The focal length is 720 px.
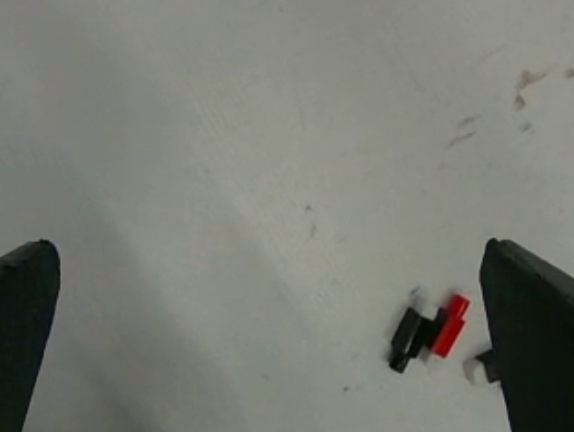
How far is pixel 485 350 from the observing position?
0.410 m

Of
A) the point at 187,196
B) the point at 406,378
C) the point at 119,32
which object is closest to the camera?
the point at 119,32

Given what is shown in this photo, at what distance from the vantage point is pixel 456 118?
1.238ft

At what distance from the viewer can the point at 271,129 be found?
35.3 cm

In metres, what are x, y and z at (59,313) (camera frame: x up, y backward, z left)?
(-0.045, -0.346, 0.107)

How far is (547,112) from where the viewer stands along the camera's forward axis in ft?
1.282

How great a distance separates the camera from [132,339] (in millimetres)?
357

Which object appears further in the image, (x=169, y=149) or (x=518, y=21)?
(x=518, y=21)

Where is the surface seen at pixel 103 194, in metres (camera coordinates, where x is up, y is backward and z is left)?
(0.010, -0.340, 0.086)

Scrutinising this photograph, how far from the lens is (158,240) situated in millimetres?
350

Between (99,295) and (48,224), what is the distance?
0.138 feet

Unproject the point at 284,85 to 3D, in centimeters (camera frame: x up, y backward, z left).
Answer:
(6.5, -35.1, 0.1)

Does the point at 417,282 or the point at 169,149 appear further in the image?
the point at 417,282

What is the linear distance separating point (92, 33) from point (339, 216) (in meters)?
0.151

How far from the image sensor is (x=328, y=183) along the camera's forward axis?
366mm

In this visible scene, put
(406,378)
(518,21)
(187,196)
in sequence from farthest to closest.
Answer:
(406,378) → (518,21) → (187,196)

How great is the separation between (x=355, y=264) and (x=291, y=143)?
74mm

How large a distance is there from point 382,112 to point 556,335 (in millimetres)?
267

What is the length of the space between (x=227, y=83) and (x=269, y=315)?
120 mm

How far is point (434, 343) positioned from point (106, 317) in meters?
0.170

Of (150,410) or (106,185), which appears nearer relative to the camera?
(106,185)

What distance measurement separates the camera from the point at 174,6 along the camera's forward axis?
330 millimetres

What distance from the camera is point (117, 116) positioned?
13.13 inches
